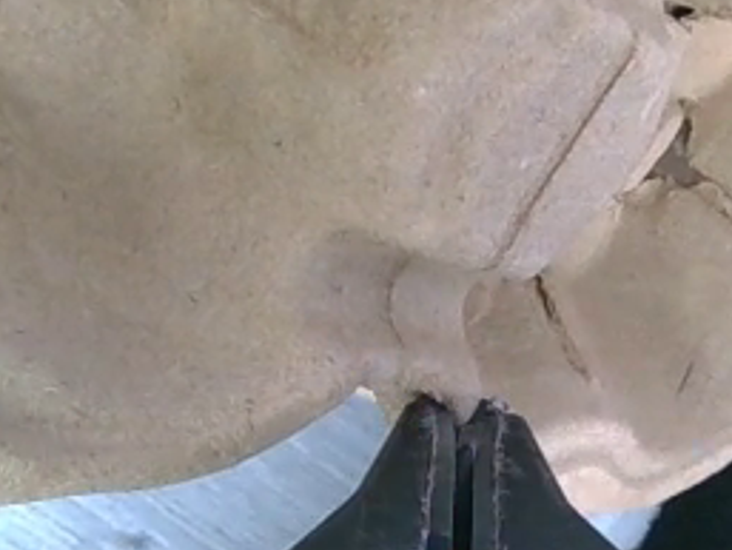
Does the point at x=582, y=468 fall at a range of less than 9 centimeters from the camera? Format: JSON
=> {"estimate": false}
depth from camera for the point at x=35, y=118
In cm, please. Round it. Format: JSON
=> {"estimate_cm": 12}
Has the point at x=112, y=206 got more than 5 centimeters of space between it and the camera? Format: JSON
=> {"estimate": true}
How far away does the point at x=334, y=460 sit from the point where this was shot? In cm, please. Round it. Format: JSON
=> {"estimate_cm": 28}
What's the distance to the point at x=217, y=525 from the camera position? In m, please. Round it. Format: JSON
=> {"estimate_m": 0.28}
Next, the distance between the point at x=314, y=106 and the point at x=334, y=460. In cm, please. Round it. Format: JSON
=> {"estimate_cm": 17}
